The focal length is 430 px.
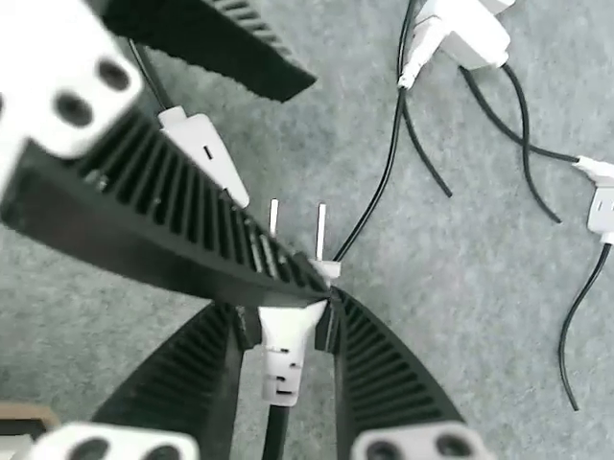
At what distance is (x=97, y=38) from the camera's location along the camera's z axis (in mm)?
69

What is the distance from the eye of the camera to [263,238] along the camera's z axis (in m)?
0.092

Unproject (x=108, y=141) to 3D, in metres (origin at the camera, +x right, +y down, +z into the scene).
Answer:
(-0.035, -0.015, 0.074)

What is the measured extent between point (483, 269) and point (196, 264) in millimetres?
259

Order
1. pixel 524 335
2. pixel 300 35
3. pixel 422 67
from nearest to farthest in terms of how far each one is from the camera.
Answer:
pixel 300 35, pixel 422 67, pixel 524 335

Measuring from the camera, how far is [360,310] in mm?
114

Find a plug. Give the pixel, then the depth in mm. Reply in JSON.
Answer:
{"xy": [280, 362], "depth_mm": 117}

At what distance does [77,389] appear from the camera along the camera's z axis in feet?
0.686

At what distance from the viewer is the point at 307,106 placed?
242 millimetres

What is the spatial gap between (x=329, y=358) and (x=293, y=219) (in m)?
0.086

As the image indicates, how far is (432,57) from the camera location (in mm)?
270

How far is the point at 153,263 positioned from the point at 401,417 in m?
0.053

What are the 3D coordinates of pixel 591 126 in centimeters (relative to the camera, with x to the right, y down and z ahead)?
(20.6, -7.8, 32.5)

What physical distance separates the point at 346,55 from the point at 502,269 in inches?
7.03

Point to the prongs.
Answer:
[321, 231]

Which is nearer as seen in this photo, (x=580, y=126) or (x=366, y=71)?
(x=366, y=71)

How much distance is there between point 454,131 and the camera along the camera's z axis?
0.918 ft

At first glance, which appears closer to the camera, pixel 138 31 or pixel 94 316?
pixel 138 31

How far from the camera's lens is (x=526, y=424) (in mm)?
320
